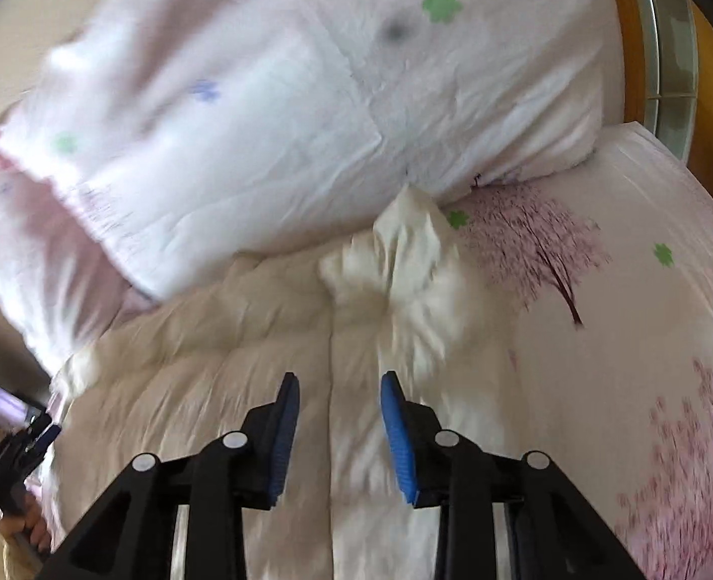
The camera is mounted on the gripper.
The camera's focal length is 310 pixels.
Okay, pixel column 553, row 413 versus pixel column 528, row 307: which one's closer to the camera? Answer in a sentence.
Measured from the camera, the closer of pixel column 553, row 413 and pixel column 528, row 307 is pixel column 553, row 413.
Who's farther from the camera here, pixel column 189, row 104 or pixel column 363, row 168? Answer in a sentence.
Comparing pixel column 189, row 104 with pixel column 363, row 168, the object at greater depth is pixel column 363, row 168.
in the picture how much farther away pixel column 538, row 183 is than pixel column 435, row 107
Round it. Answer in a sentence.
Along the optical axis, pixel column 538, row 183 is offset behind pixel column 435, row 107 by 9 cm.
